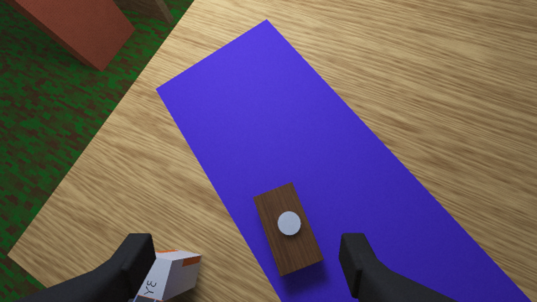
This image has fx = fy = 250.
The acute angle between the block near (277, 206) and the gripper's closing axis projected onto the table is 70 deg.
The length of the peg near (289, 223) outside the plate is 0.6cm.
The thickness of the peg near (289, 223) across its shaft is 2.8cm.
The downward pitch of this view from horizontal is 70 deg.
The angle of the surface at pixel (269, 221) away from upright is 90 deg.
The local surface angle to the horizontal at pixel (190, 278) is 90 deg.
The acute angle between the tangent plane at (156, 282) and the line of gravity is 90 deg.
